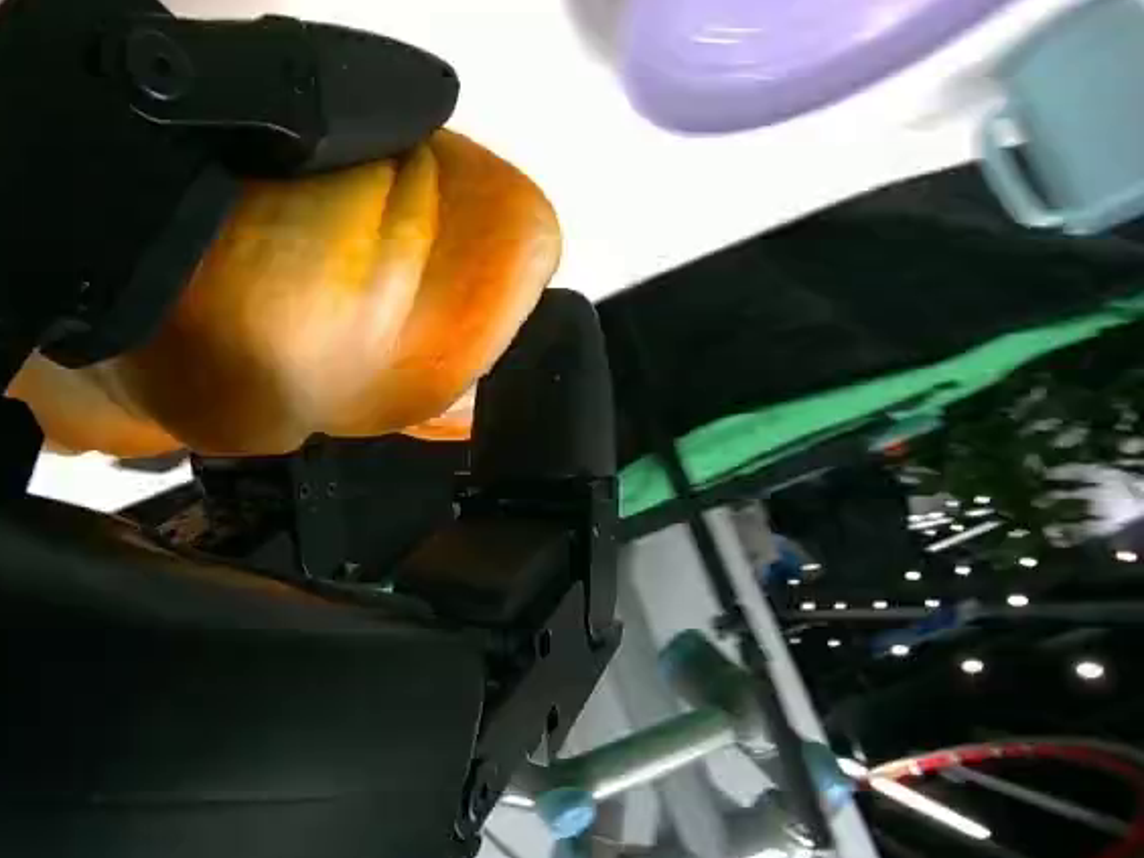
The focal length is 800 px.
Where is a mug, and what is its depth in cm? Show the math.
Position in the image: (1074, 80)
Edges: (1061, 17), (1061, 230)
Span in pixels = 230 - 17 = 213 px
Actual span ~ 10.3 cm
Depth = focal length * actual span / span in pixels = 800 * 10.3 / 213 = 38.7 cm
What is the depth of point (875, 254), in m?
0.850
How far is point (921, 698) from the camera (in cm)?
456.5
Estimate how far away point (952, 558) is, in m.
4.314
